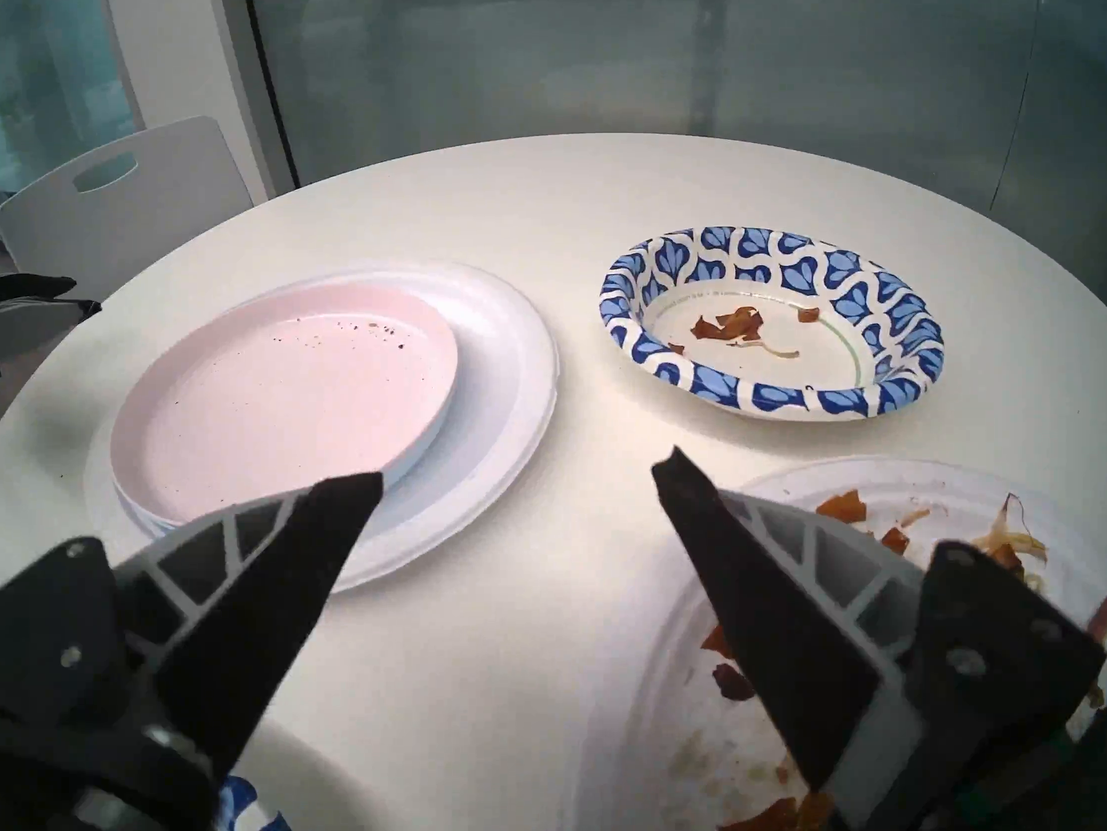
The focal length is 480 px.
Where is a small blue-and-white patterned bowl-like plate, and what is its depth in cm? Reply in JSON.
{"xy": [844, 347], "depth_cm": 27.4}
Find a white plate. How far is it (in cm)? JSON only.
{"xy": [671, 762], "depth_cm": 12.9}
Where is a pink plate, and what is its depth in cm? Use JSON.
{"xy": [308, 384], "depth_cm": 27.4}
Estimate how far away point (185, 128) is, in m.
0.821
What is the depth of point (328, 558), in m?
0.092
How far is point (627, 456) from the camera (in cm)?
23.0
